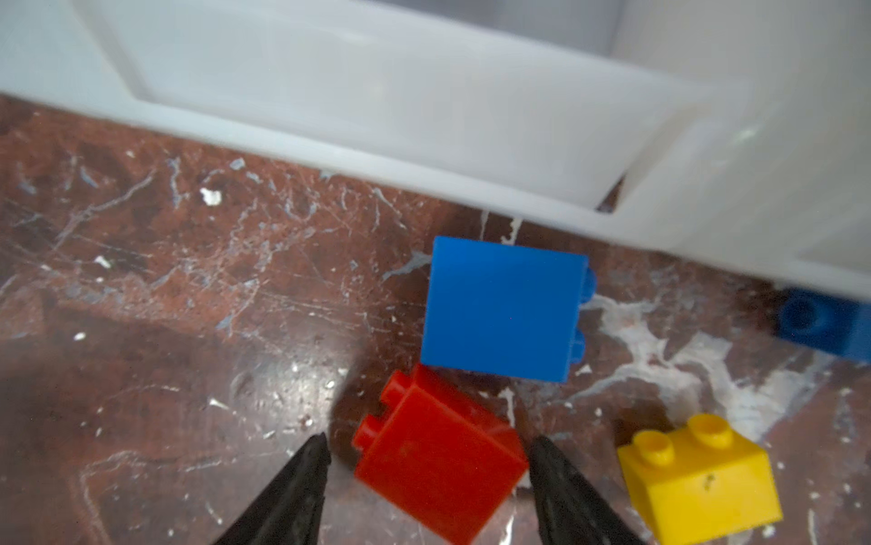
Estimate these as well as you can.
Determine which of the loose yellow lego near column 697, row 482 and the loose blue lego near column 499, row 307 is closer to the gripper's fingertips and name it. The loose blue lego
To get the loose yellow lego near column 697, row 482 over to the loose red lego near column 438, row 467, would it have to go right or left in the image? Left
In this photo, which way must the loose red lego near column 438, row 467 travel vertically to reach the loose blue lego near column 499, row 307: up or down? Up
